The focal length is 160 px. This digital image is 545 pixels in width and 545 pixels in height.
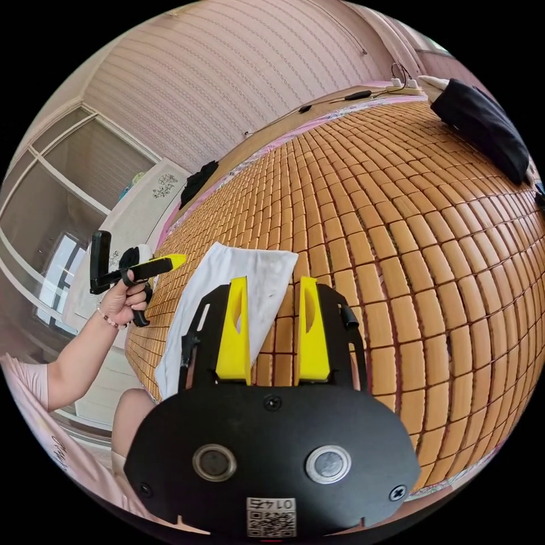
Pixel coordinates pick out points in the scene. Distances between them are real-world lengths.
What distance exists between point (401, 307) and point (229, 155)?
1685mm

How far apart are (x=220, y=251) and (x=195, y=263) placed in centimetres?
16.4

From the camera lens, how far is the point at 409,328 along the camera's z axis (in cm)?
10.9

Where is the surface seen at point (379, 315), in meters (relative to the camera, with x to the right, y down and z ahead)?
(0.101, 0.035, 0.131)

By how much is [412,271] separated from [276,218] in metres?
0.252

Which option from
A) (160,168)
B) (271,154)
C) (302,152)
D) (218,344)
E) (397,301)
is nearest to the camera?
(218,344)

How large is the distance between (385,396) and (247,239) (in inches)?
13.48

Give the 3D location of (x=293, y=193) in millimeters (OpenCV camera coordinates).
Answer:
(40, -181, 307)

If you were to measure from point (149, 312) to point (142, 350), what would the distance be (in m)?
0.167

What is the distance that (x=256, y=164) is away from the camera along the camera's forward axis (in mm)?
559

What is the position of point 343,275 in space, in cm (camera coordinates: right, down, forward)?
(7.8, -0.4, 17.0)

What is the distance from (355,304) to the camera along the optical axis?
0.491 feet

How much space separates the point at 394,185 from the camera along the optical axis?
17.1 cm

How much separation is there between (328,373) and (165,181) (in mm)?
2110

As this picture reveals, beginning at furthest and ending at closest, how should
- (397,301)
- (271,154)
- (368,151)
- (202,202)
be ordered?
(202,202)
(271,154)
(368,151)
(397,301)

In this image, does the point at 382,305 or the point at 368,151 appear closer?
the point at 382,305

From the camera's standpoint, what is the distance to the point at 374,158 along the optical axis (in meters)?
0.214

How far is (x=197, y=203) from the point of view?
34.84 inches

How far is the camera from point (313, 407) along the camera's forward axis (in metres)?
0.042

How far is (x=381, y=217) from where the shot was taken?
0.544 ft

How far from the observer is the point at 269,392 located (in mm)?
47

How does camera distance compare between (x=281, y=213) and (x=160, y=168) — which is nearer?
(x=281, y=213)

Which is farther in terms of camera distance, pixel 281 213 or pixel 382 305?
pixel 281 213
